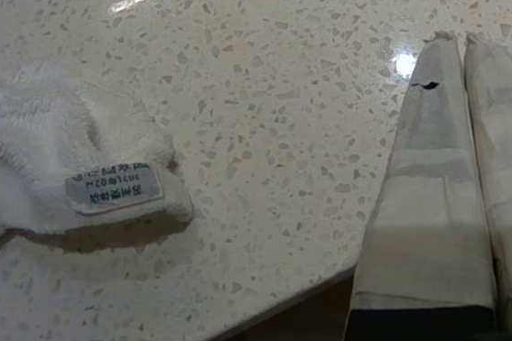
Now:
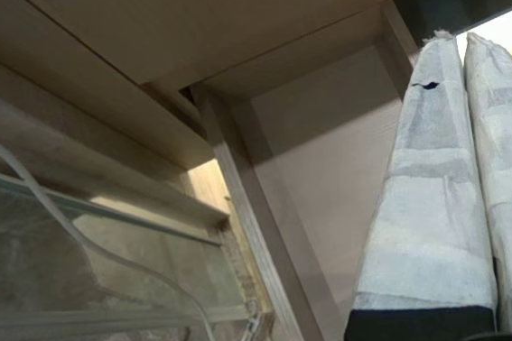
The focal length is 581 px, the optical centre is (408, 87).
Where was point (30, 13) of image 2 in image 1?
out of view
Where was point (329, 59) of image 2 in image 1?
hidden
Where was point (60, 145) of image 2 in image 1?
out of view
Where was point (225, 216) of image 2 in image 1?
out of view
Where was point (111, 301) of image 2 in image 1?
out of view
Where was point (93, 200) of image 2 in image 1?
out of view
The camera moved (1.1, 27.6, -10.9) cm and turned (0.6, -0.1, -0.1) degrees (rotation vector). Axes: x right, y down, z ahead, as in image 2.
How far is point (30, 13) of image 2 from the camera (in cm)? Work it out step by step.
Match in image 1: out of view, so can't triangulate
Depth by eye ≈ 43.8 cm
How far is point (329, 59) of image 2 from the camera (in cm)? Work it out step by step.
Match in image 1: hidden, so can't triangulate
Depth by eye ≈ 84.1 cm
